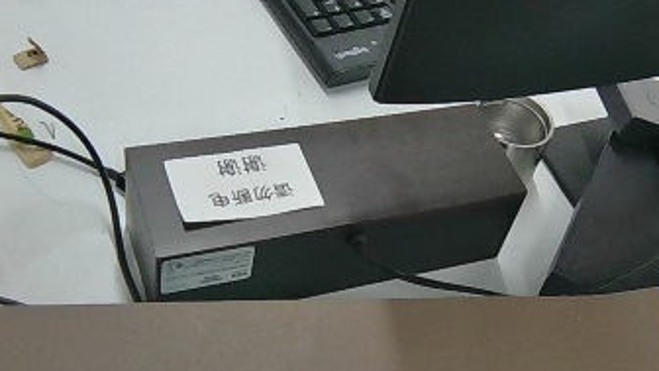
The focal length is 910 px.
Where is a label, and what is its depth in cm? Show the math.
Position in the image: (216, 267)
Opposite edges: (159, 279), (252, 261)
Span in the image = sqrt((252 - 159)^2 + (279 - 261)^2) = 95 px
True span: about 5.0 cm
Distance = focal length * true span / span in the image = 910 * 5.0 / 95 = 47.9 cm
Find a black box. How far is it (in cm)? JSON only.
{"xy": [426, 187], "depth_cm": 54.4}
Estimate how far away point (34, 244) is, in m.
0.536
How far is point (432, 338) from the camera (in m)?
0.434
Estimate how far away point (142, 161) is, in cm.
50.6
